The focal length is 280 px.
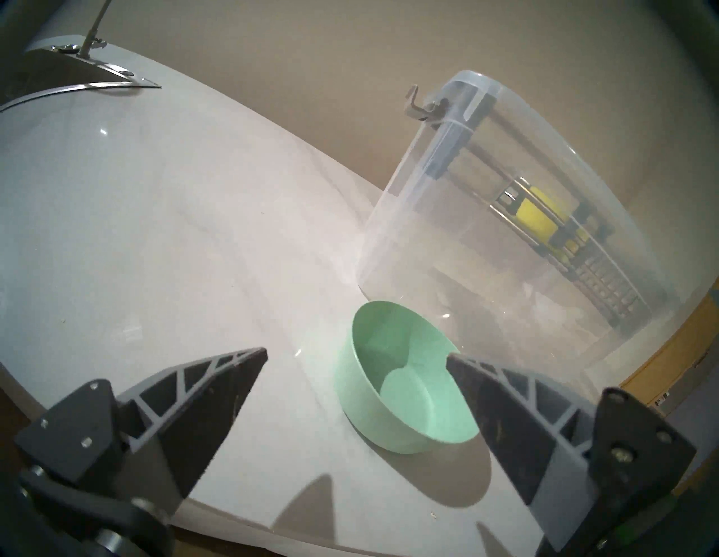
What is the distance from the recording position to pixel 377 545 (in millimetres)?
122

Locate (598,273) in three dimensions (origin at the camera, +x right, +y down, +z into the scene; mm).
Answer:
(253, -4, 252)

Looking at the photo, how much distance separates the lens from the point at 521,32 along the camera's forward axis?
0.769 m

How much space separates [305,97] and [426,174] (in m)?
0.931

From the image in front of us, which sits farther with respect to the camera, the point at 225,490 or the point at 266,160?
the point at 266,160

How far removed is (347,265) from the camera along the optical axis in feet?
1.145

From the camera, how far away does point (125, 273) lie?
0.532 feet

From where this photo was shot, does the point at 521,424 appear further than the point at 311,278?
No

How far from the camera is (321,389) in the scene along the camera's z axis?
0.185 metres

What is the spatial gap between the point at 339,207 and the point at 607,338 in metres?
0.457

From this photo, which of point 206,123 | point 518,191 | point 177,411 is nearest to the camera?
point 177,411

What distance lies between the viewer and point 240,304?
0.202 meters

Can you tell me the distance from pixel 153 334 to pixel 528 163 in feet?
0.977

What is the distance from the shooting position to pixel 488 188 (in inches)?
9.10

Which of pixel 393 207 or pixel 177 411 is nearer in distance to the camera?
pixel 177 411

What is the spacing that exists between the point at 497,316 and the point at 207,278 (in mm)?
293

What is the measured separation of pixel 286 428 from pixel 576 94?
139.4 centimetres

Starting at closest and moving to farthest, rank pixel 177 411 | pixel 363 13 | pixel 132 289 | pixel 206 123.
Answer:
pixel 177 411, pixel 132 289, pixel 206 123, pixel 363 13

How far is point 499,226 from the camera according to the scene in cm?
24.8

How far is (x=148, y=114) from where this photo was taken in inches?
14.17

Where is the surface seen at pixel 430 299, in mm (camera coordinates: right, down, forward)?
(81, 25, 301)

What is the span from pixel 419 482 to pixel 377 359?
0.096m

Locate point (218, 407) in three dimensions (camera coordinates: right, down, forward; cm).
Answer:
(-4.2, 4.0, 7.7)
